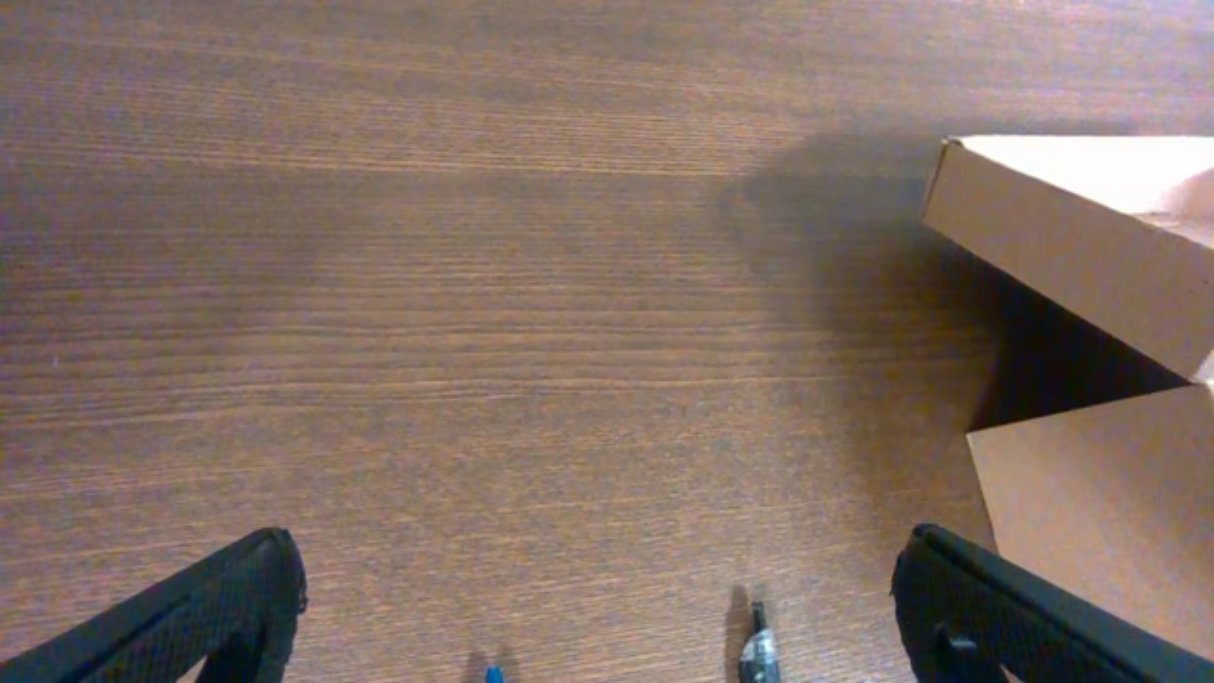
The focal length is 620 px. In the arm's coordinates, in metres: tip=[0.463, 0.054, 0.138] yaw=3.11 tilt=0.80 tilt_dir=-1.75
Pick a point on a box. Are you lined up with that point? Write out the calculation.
Box: pixel (1112, 503)
Going straight down, the gripper lands at: (543, 556)
Error right in the picture ≈ 0.203 m
Error up in the picture ≈ 0.019 m
Picture right, in the arm's axes = (cos(yaw), sin(yaw)) = (cos(3.11), sin(3.11)) = (-1.000, 0.032)
Picture up, in the arm's axes = (-sin(yaw), cos(yaw)) = (-0.032, -1.000)
Move = error right · picture right + error up · picture up = 0.203 · (-1.000, 0.032) + 0.019 · (-0.032, -1.000) = (-0.204, -0.013) m
Target = tip + move = (0.463, 0.054) + (-0.204, -0.013) = (0.259, 0.041) m
Length of the move = √((-0.204)² + (-0.013)²) = 0.204 m
Lined up (within 0.02 m)? 0.204 ≥ 0.02, so no
